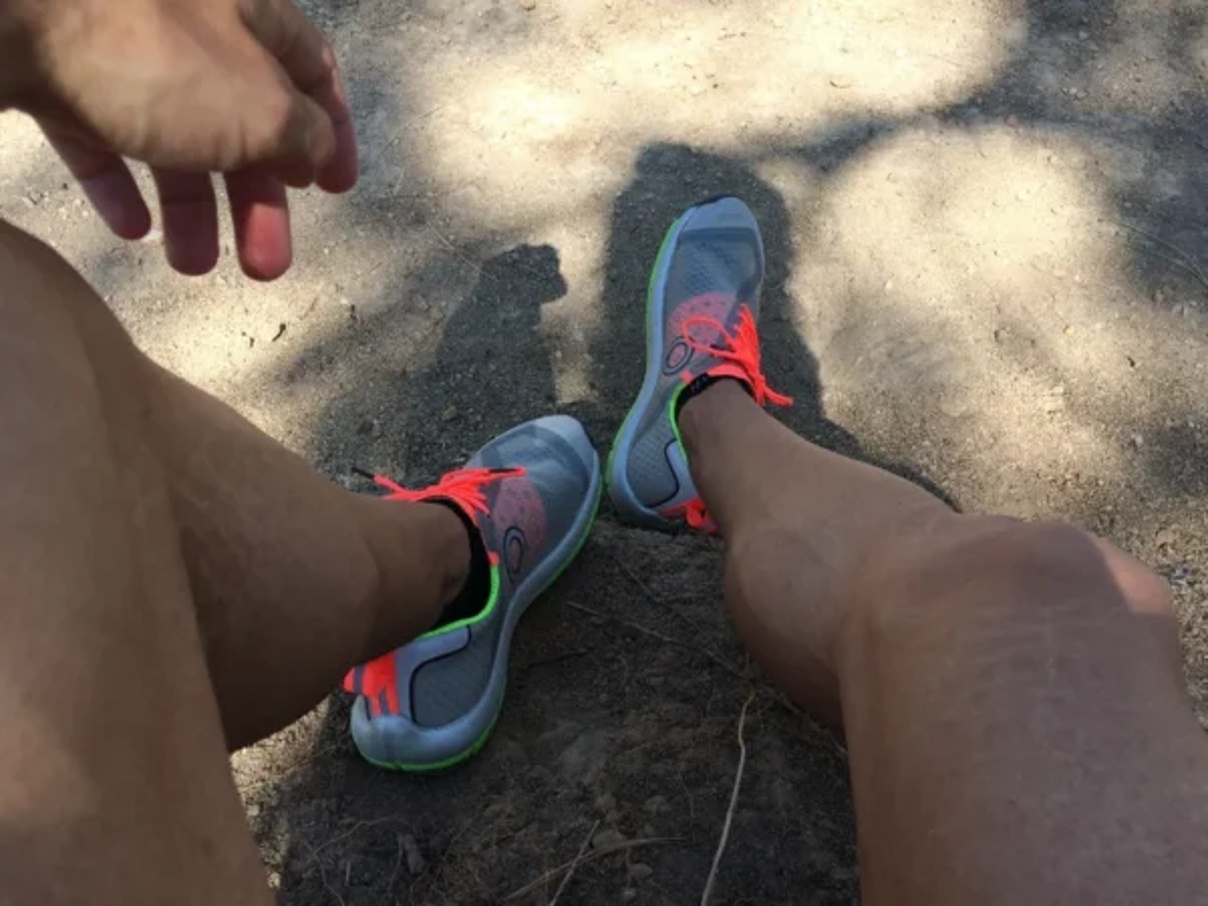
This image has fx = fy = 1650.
gripper aperture needed for the mesh shoe upper located at <474, 651>, in cm? Return JSON.
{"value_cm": 11.5}
